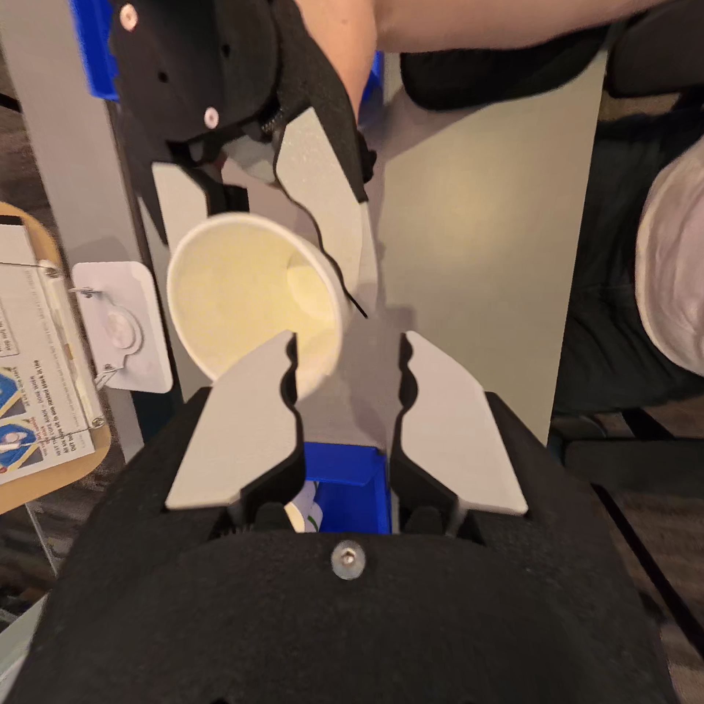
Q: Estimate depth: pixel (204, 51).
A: Approx. 4.4 inches
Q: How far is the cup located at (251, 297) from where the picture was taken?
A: Approx. 6.7 inches
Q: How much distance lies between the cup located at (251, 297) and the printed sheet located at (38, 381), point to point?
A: Approx. 14.3 inches
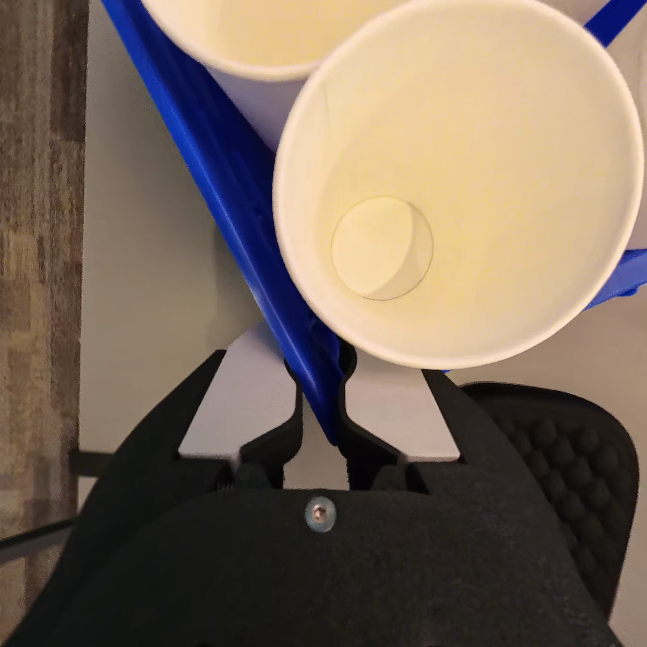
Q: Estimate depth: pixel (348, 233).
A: Approx. 5.9 inches
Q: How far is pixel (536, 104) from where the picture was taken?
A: Approx. 3.0 inches
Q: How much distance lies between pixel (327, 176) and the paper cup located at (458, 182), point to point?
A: Approx. 2.1 inches
